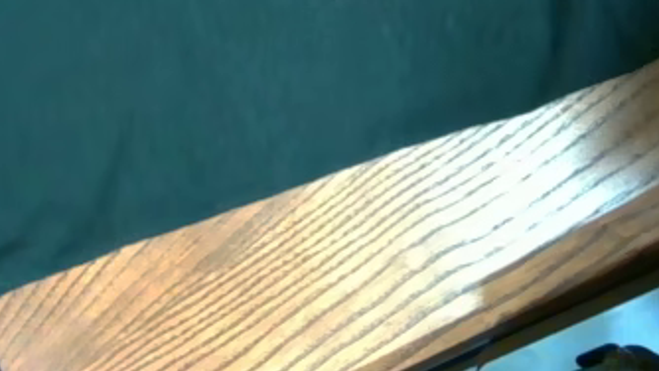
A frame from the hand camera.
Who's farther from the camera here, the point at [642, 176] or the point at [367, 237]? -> point at [367, 237]
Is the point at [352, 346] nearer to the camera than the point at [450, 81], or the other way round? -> point at [450, 81]
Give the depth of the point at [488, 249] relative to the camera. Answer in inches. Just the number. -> 10
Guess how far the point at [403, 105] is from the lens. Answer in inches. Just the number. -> 9
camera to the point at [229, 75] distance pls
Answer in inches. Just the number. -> 10
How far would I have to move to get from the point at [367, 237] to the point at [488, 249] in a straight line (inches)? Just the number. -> 2
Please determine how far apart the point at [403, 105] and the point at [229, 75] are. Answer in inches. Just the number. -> 3
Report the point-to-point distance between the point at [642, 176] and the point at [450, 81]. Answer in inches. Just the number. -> 3
